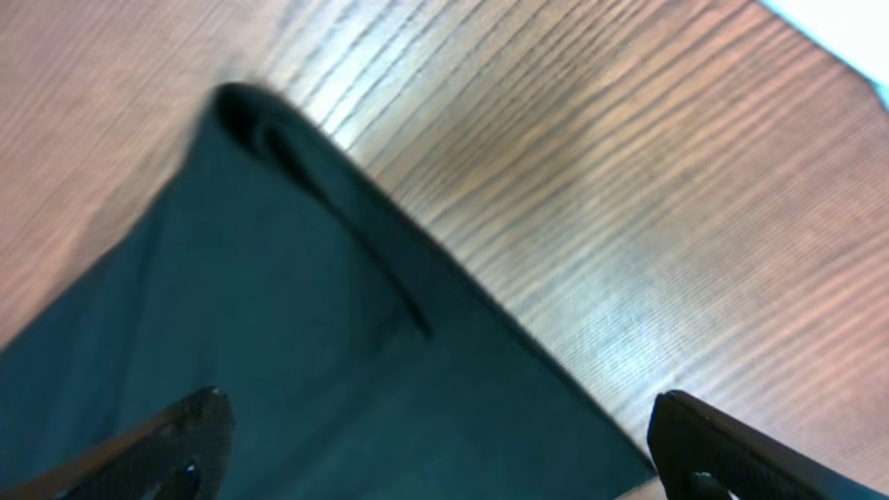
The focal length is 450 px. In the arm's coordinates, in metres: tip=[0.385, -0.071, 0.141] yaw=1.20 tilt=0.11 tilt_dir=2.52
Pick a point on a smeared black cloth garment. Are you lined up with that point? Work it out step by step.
Smeared black cloth garment: at (275, 293)
Spot straight below the gripper: (434, 223)
Gap right in the picture: about -0.088 m
Gap up in the picture: about -0.041 m
Picture right, in the arm's axes = (cos(yaw), sin(yaw)) = (cos(1.20), sin(1.20)) = (0.362, 0.932)
Picture up, in the arm's axes = (-sin(yaw), cos(yaw)) = (-0.932, 0.362)
Move = gap right * picture right + gap up * picture up = -0.088 * (0.362, 0.932) + (-0.041) * (-0.932, 0.362) = (0.006, -0.097) m
Target = tip + move = (0.385, -0.071) + (0.006, -0.097) = (0.391, -0.168) m
Distance to move = sqrt(0.006^2 + (-0.097)^2) = 0.097 m
Lined up (within 0.02 m)? 0.097 >= 0.02, so no
